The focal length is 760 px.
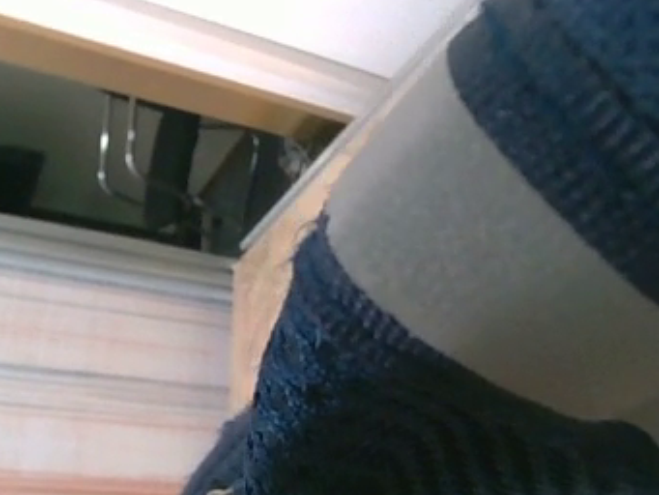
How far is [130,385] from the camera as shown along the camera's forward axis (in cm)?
80.3

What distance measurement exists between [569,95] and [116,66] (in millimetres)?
656

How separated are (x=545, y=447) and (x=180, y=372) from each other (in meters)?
0.790

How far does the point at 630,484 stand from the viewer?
7.7 centimetres

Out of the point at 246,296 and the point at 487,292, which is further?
the point at 246,296

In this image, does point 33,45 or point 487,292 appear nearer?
point 487,292

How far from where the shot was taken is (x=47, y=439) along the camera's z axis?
2.447ft

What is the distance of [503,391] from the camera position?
0.218 feet

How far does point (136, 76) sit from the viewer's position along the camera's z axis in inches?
26.36

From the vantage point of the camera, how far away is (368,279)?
62mm

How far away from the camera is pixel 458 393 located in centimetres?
6.6

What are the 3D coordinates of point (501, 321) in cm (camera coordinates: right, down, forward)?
(1.4, 0.6, 6.1)

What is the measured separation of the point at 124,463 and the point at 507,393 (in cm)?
76.7

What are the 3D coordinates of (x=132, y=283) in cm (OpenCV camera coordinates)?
(-22.0, 4.1, 84.7)

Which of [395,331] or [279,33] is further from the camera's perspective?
[279,33]

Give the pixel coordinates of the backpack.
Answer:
(350, 453)

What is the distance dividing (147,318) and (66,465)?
178 millimetres

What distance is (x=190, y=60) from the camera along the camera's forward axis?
660 millimetres
